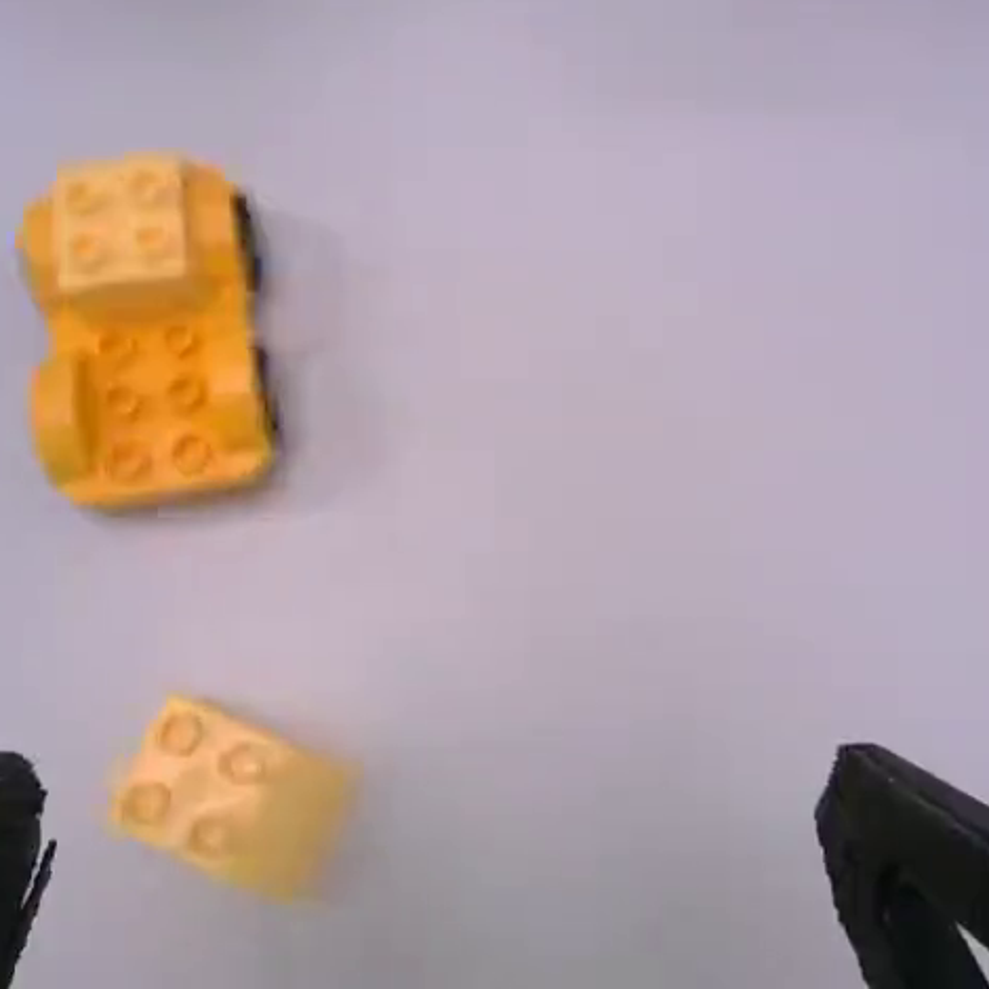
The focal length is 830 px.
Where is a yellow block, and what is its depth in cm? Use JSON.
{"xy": [207, 794], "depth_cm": 17.5}
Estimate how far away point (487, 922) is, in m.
0.191
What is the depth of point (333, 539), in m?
0.219
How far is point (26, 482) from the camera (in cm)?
22.2
